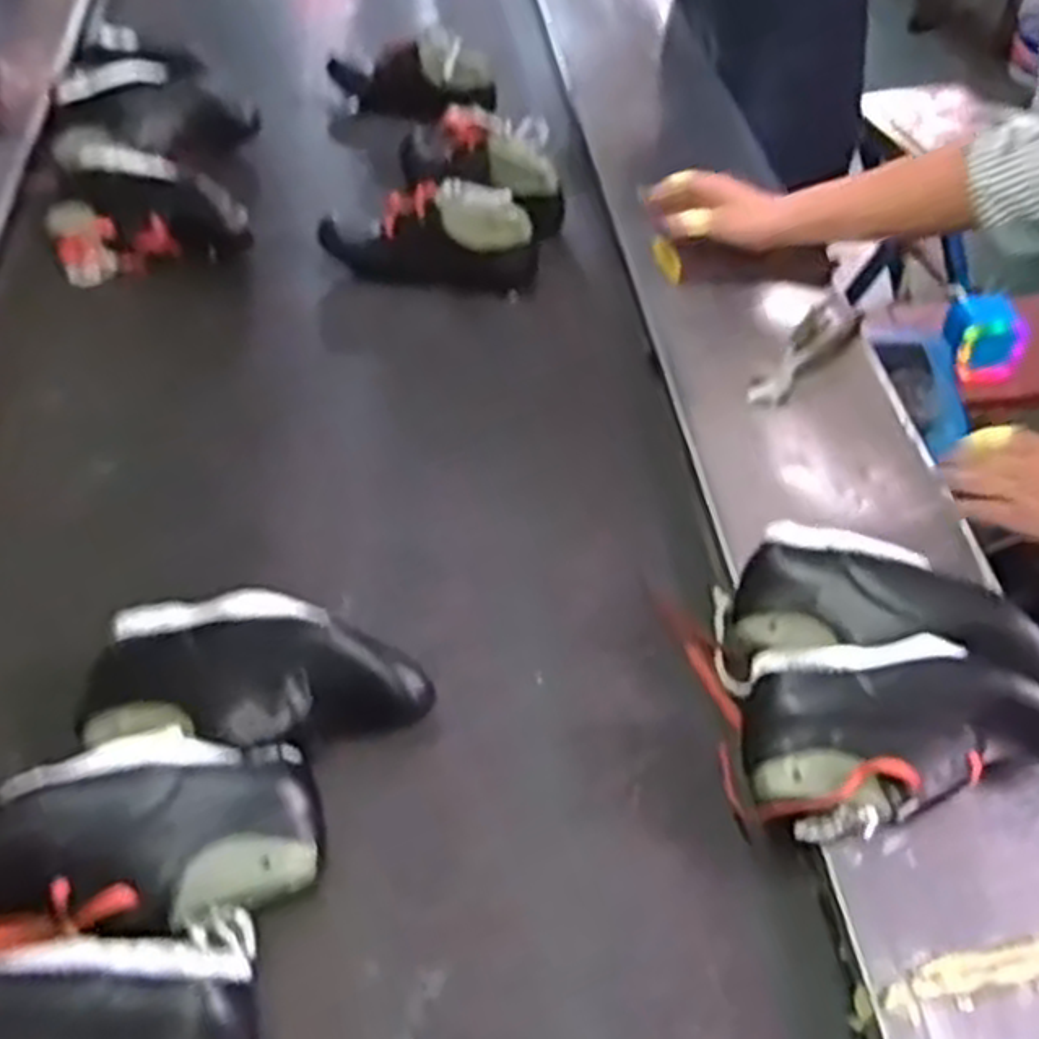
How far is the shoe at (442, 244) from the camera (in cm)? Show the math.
Edge pixels: (319, 222), (539, 244)
Physical size across the line of sight ≈ 24.4 cm
Apparent size = √((539 − 319)² + (244 − 222)²) = 221 px
Focal length ≈ 1140 px
Distance from the camera = focal length × physical size / apparent size = 1140 × 24.4 / 221 = 125.9 cm
